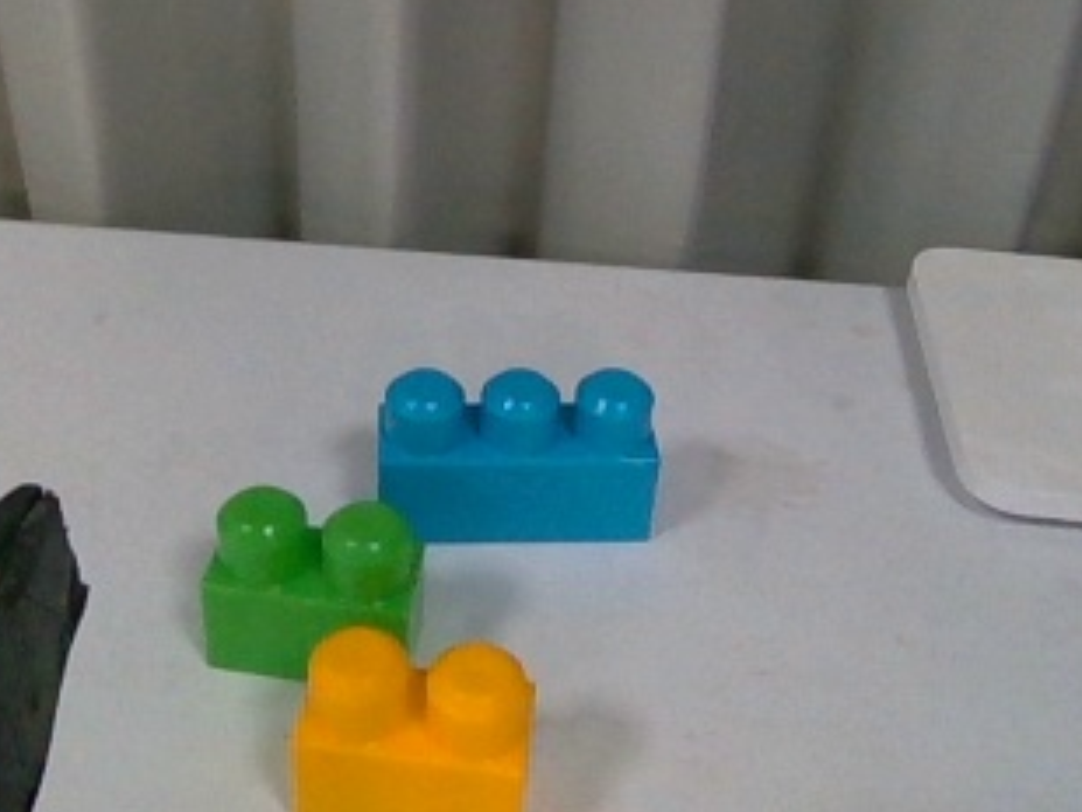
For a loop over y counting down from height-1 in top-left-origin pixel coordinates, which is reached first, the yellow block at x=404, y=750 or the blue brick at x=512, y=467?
the yellow block
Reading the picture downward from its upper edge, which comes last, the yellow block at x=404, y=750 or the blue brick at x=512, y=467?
the yellow block
